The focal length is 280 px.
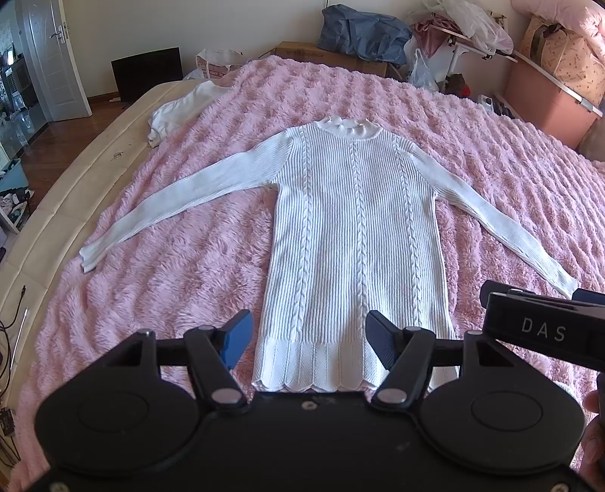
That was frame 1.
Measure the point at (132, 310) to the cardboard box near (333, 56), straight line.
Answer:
About 162.2 centimetres
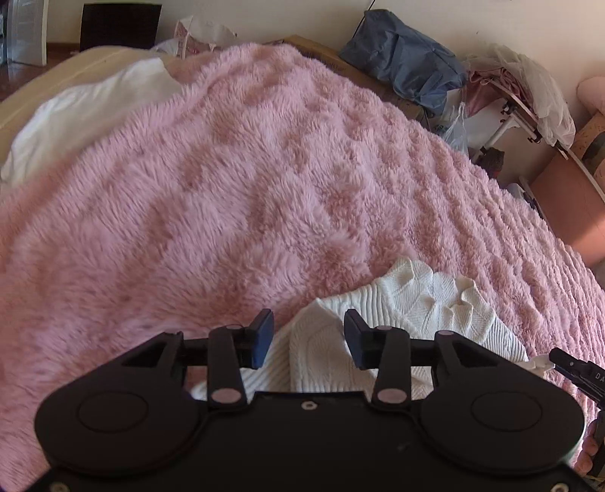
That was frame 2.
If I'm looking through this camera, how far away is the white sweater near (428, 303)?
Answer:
About 25.7 centimetres
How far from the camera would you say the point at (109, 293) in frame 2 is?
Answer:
About 15.1 centimetres
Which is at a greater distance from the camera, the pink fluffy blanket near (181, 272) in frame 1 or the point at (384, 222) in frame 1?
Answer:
The point at (384, 222) in frame 1
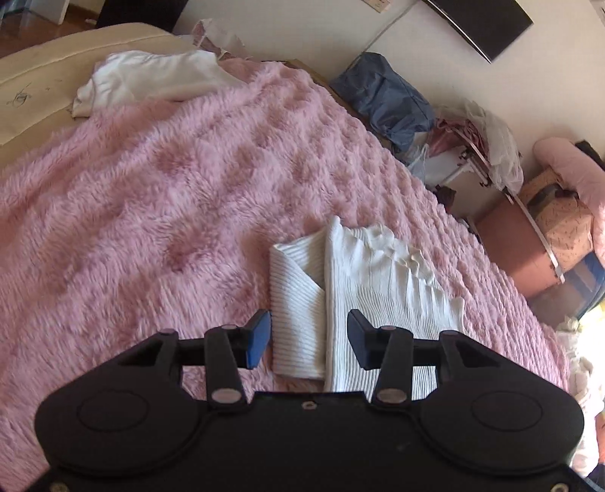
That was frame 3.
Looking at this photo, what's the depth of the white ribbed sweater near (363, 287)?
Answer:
About 34.4 centimetres
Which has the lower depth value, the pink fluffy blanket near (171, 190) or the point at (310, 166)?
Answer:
The pink fluffy blanket near (171, 190)
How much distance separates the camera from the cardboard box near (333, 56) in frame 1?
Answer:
About 137.9 centimetres
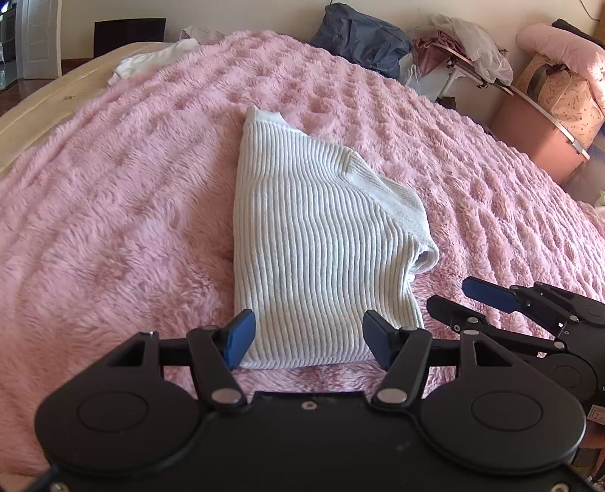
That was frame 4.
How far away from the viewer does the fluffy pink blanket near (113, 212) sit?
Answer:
About 21.9 centimetres
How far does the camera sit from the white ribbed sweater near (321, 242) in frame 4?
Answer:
About 23.4 centimetres
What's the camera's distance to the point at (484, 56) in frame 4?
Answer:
About 96.4 centimetres
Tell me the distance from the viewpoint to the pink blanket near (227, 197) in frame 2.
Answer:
About 23.0 centimetres
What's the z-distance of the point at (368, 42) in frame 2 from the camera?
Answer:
About 90.3 centimetres
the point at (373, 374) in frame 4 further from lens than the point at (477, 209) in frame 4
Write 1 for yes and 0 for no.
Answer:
0
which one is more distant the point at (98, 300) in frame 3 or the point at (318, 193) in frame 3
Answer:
The point at (318, 193) in frame 3
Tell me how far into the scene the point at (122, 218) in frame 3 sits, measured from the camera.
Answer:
About 18.6 centimetres
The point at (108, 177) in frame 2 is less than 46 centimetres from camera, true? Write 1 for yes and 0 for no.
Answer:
1
